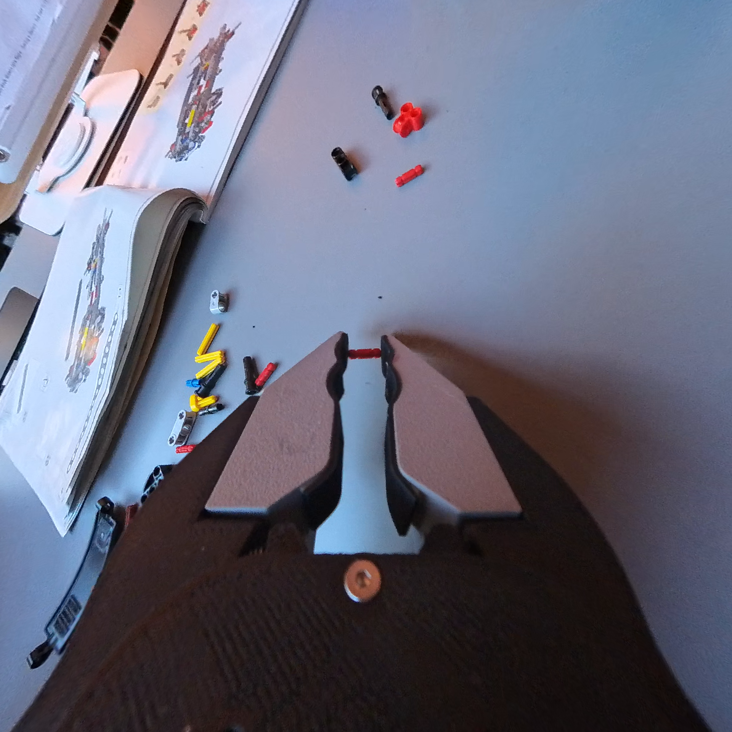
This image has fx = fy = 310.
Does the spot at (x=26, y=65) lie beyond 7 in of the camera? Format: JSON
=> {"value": true}
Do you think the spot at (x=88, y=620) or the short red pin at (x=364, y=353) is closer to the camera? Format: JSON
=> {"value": "spot at (x=88, y=620)"}
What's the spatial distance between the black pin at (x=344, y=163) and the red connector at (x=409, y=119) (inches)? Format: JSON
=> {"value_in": 1.7}
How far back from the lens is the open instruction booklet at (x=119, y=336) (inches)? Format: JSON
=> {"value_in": 8.3}
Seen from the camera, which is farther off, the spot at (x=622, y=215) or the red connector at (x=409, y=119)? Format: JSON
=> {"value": "red connector at (x=409, y=119)"}
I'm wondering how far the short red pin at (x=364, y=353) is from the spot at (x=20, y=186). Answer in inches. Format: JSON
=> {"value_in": 15.1}
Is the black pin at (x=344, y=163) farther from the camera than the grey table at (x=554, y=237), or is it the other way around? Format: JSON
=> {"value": "black pin"}
